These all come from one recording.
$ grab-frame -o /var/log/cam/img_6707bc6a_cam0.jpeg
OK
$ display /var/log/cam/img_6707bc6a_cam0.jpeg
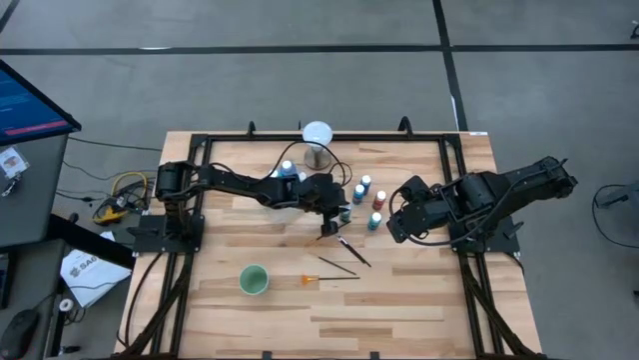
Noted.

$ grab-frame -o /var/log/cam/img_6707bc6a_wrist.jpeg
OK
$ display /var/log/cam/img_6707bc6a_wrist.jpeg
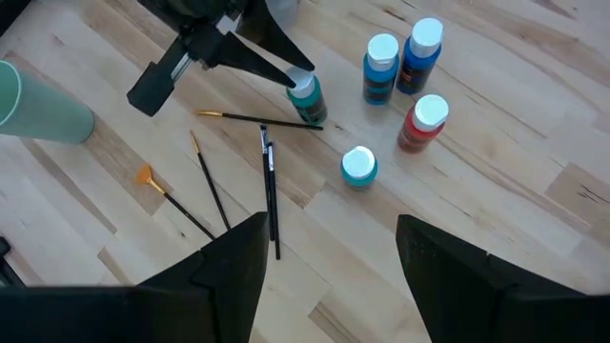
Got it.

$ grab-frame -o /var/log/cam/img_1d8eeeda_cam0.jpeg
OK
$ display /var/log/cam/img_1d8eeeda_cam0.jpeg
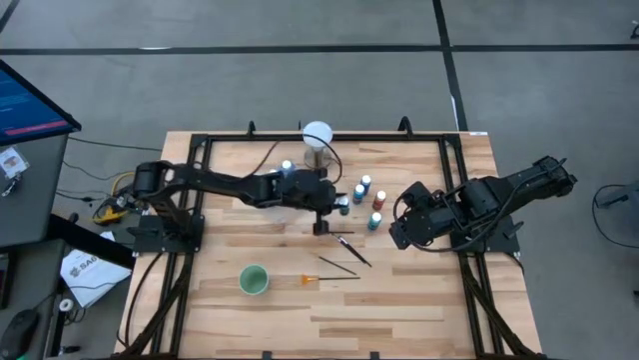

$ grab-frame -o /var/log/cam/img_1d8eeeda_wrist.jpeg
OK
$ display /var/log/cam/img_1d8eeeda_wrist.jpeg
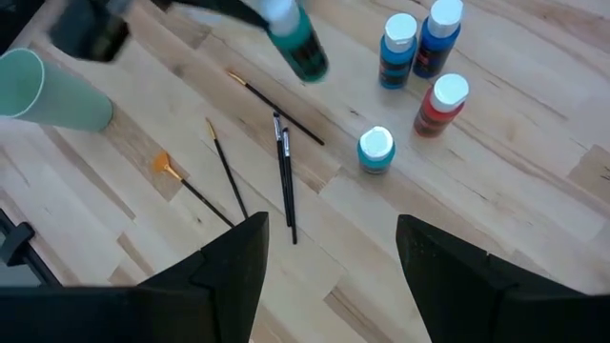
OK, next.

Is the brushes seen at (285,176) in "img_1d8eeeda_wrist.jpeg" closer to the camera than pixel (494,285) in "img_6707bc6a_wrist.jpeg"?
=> No.
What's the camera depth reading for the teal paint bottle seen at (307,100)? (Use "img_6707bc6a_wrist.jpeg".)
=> 29.6cm.
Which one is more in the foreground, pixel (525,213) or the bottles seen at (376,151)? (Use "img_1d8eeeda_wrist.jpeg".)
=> The bottles seen at (376,151).
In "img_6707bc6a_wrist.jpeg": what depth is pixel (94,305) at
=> 3.4cm.
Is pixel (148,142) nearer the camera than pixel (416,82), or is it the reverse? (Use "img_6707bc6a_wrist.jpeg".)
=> Pixel (416,82).
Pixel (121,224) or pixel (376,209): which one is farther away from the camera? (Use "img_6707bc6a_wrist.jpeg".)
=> Pixel (121,224).
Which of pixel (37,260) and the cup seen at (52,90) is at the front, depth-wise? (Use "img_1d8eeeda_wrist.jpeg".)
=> The cup seen at (52,90).
